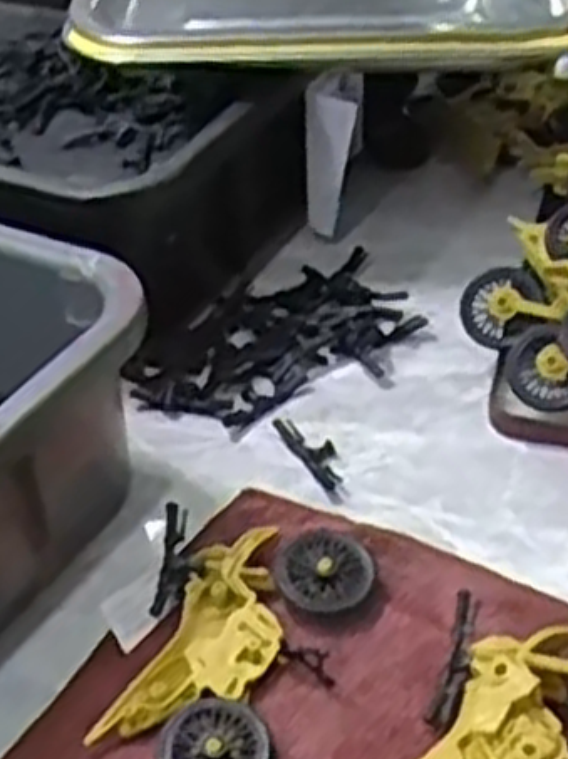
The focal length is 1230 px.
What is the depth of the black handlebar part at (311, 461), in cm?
53.3
